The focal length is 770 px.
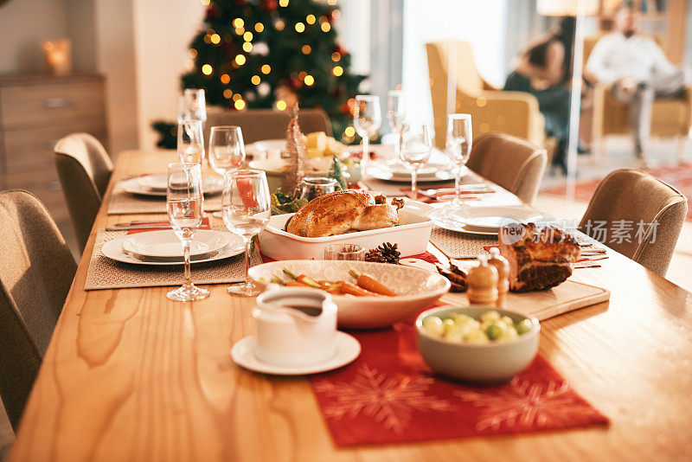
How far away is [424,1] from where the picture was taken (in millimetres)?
6363

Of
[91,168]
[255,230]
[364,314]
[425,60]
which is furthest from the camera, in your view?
[425,60]

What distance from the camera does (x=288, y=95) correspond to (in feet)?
15.5

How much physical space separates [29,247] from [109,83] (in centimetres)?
372

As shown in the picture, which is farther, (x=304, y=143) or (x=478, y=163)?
(x=478, y=163)

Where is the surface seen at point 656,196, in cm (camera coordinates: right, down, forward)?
(69, -8, 172)

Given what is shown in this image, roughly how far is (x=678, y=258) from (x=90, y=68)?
3.89 m

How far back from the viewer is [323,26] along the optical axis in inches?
186

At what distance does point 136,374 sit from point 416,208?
93 cm

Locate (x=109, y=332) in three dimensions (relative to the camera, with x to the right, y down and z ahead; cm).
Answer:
(-33, 14, 109)

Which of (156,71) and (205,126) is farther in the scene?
(156,71)

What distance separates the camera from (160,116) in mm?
5332

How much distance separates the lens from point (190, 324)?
3.71ft

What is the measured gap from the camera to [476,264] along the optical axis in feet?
4.65

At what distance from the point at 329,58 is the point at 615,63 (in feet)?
6.26

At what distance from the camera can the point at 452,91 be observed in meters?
5.89

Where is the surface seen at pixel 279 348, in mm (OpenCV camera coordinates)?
(-80, 142, 941)

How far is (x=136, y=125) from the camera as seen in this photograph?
5.26m

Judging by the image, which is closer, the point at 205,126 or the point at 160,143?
the point at 205,126

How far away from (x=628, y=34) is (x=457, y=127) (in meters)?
3.61

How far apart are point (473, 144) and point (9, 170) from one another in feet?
10.1

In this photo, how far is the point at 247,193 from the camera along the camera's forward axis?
3.99 feet

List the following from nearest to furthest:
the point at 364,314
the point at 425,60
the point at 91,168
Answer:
the point at 364,314, the point at 91,168, the point at 425,60
